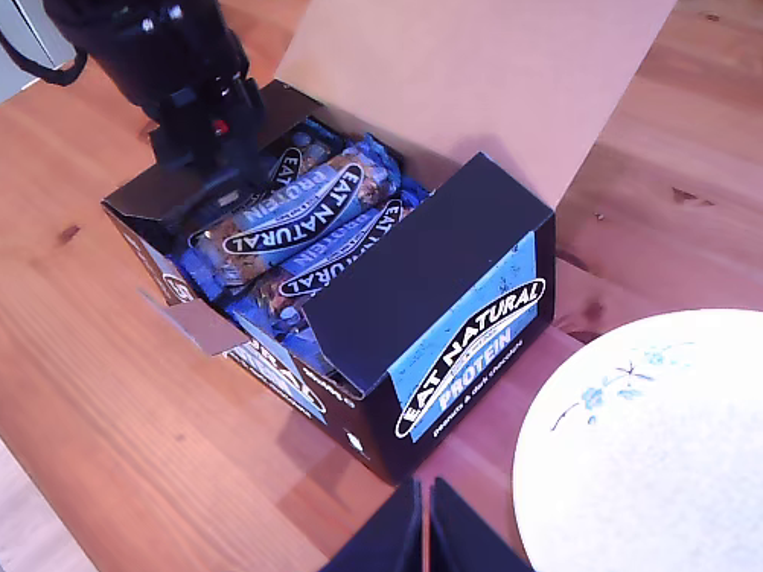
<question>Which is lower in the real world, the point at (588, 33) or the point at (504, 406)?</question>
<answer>It's the point at (504, 406).</answer>
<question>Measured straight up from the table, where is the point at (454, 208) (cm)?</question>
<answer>Its height is 10 centimeters.</answer>
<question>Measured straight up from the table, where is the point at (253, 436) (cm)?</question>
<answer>Its height is 0 centimeters.</answer>
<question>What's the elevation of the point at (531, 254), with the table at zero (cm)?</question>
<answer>It's 8 centimeters up.</answer>
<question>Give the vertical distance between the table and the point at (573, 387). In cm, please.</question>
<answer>Its height is 3 centimeters.</answer>
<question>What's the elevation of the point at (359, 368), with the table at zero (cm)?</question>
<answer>Its height is 9 centimeters.</answer>
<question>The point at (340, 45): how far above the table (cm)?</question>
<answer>Its height is 11 centimeters.</answer>
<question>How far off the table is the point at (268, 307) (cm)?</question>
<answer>It's 6 centimeters up.</answer>
